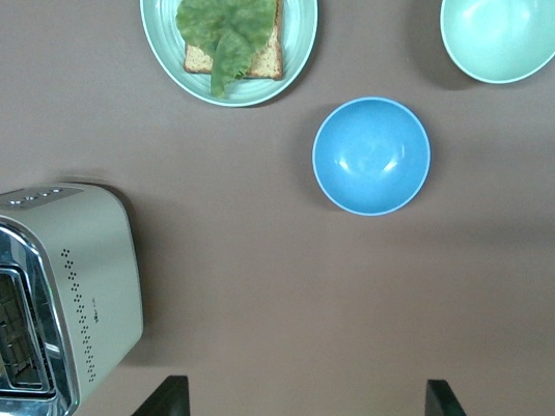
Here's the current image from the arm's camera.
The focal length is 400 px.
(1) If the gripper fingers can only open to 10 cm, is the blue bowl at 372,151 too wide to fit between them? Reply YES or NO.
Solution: YES
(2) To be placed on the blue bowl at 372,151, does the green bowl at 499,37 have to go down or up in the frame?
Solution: Down
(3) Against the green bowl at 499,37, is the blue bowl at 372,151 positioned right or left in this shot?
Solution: Left
